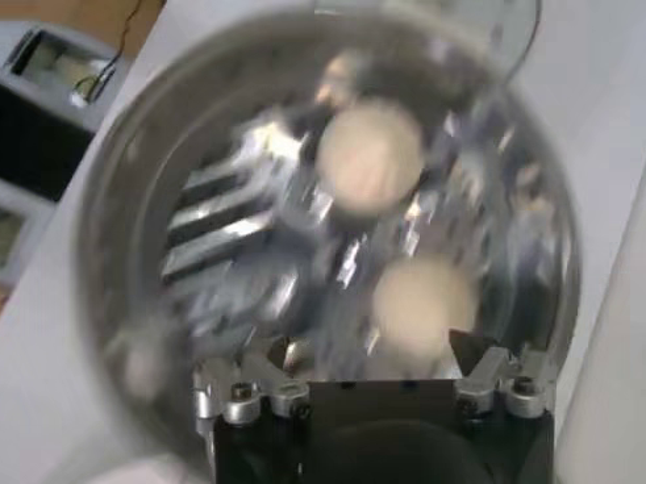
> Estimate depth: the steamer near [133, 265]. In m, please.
Close to 0.295 metres.
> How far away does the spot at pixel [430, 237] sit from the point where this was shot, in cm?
Its depth is about 32.0 centimetres.
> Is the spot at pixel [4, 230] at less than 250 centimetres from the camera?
Yes.
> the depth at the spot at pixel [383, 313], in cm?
I'd say 30.3 centimetres.
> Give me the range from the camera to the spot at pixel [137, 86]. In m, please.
Roughly 0.474 metres from the viewpoint.
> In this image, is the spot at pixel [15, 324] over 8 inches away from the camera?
Yes.
